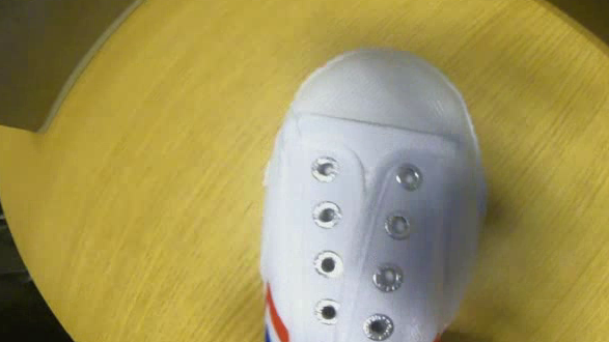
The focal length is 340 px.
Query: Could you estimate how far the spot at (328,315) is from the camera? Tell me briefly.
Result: From the viewpoint of this photo, the spot at (328,315) is 4.0 in away.
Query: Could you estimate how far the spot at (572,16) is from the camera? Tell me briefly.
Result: From the viewpoint of this photo, the spot at (572,16) is 5.8 in away.
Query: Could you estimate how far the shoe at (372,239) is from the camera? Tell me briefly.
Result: From the viewpoint of this photo, the shoe at (372,239) is 3.9 in away.
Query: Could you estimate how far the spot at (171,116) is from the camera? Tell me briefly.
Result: From the viewpoint of this photo, the spot at (171,116) is 8.1 in away.
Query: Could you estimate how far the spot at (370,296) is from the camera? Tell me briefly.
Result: From the viewpoint of this photo, the spot at (370,296) is 3.8 in away.
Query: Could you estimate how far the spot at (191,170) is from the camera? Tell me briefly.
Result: From the viewpoint of this photo, the spot at (191,170) is 7.6 in away.
